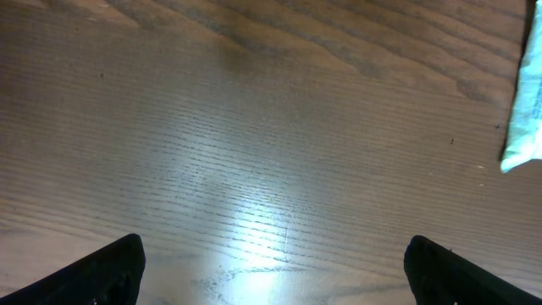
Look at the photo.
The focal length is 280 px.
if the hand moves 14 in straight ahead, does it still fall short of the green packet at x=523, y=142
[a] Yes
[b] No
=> b
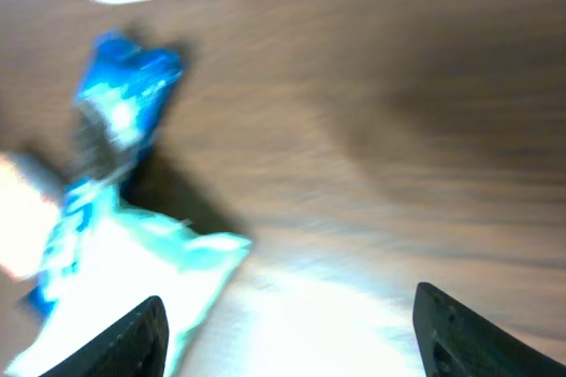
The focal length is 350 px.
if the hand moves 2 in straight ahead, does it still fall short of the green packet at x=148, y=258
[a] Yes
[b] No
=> a
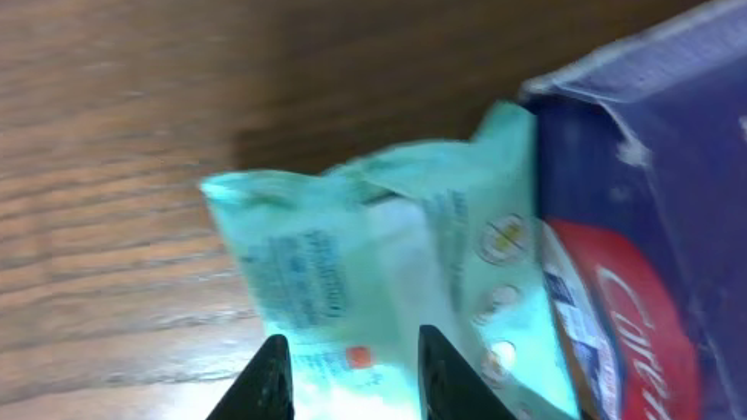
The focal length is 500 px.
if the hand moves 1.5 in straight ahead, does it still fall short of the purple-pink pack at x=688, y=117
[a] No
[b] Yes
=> a
